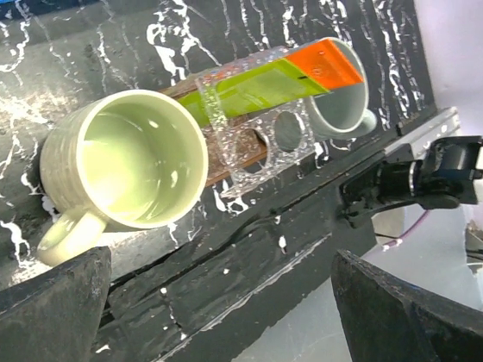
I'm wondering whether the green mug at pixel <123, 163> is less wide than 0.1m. Yes.
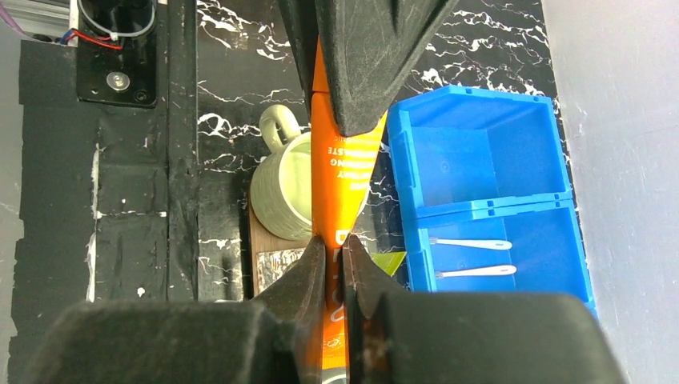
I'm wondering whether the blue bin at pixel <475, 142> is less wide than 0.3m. Yes.
